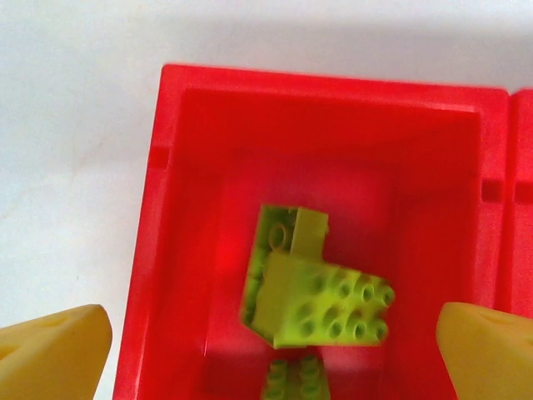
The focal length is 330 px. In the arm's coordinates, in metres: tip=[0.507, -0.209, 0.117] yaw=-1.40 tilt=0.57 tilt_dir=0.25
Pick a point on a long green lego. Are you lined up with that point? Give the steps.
Long green lego: pixel (295, 231)
Where the gripper would land: (277, 299)
Offset right in the image ≈ 0.008 m
Offset up in the image ≈ 0.026 m
Image right, in the arm's axes = (cos(yaw), sin(yaw)) = (cos(-1.40), sin(-1.40)) = (0.170, -0.985)
Image up, in the arm's axes = (-sin(yaw), cos(yaw)) = (0.985, 0.170)
Move = offset right × image right + offset up × image up = 0.008 × (0.170, -0.985) + 0.026 × (0.985, 0.170) = (0.027, -0.003) m
New position = tip + move = (0.507, -0.209) + (0.027, -0.003) = (0.534, -0.212) m
Distance to move = √(0.027² + (-0.003)²) = 0.027 m
Lined up (within 0.02 m)? 0.027 ≥ 0.02, so no
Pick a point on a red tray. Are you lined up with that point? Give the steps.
Red tray: pixel (402, 162)
Where the gripper would land: (277, 299)
Offset right in the image ≈ 0.065 m
Offset up in the image ≈ 0.062 m
Image right, in the arm's axes = (cos(yaw), sin(yaw)) = (cos(-1.40), sin(-1.40)) = (0.170, -0.985)
Image up, in the arm's axes = (-sin(yaw), cos(yaw)) = (0.985, 0.170)
Move = offset right × image right + offset up × image up = 0.065 × (0.170, -0.985) + 0.062 × (0.985, 0.170) = (0.072, -0.053) m
New position = tip + move = (0.507, -0.209) + (0.072, -0.053) = (0.579, -0.262) m
Distance to move = √(0.072² + (-0.053)²) = 0.089 m
Lined up (within 0.02 m)? 0.089 ≥ 0.02, so no
